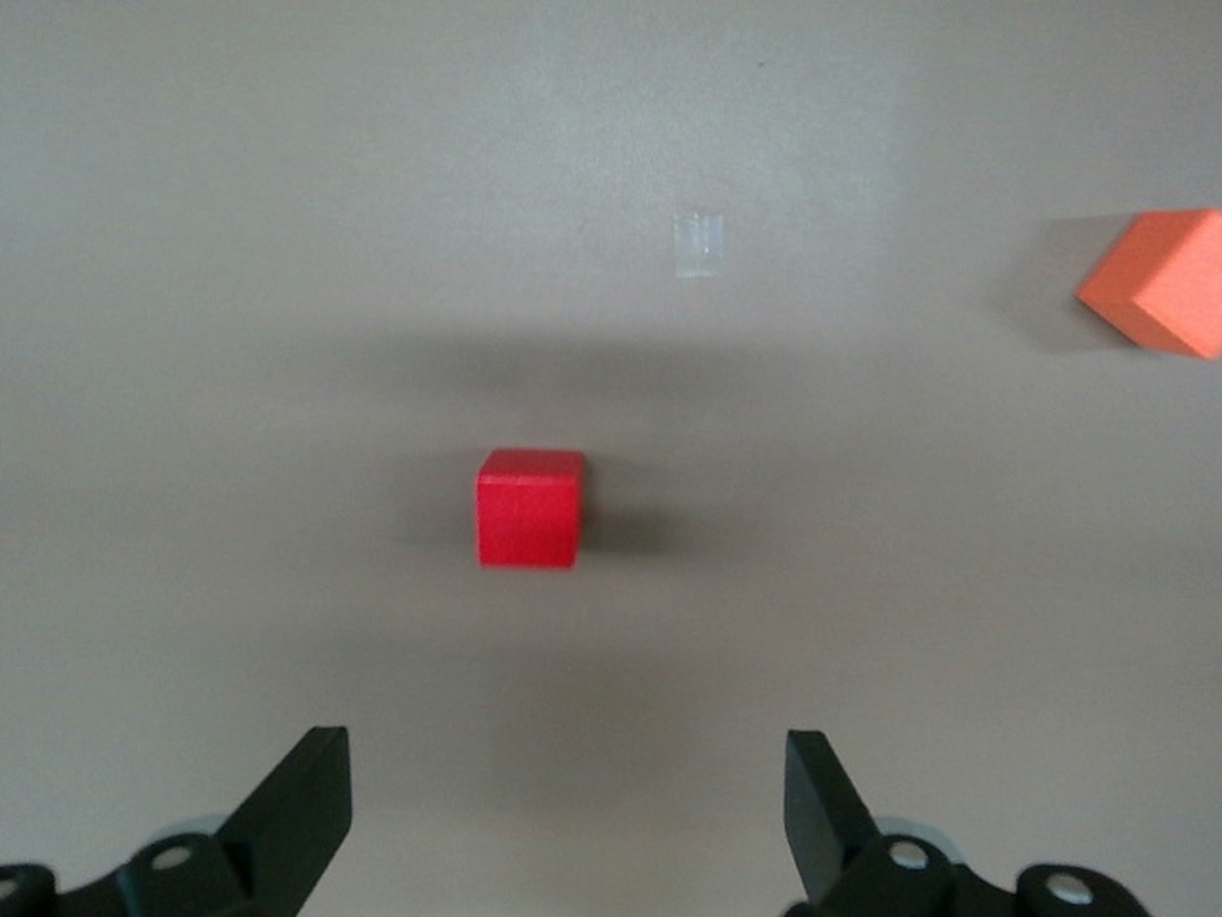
[request] Give me the width of the red block @ (527, 488), please. No need to be exact. Tell me briefly.
[reply] Maybe 50 millimeters.
[request] Please tell me the depth of the red block @ (527, 488) as seen from the camera. No need to be exact. Tell me briefly.
[reply] It's roughly 358 millimeters from the lens.
